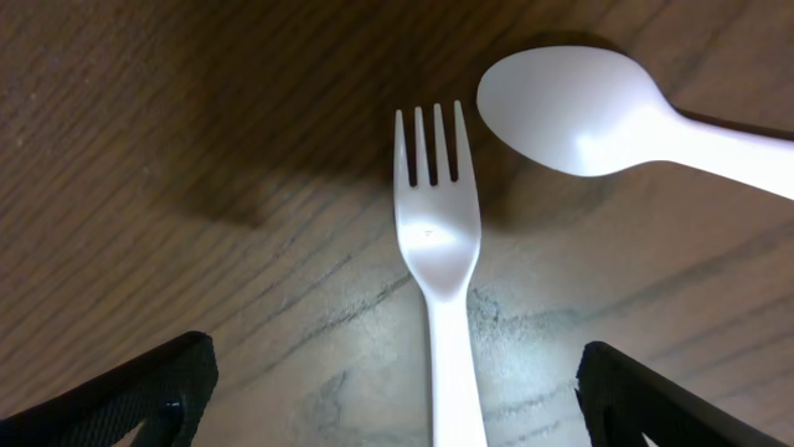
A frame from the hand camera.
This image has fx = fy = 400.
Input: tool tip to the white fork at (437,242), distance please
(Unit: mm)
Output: 43
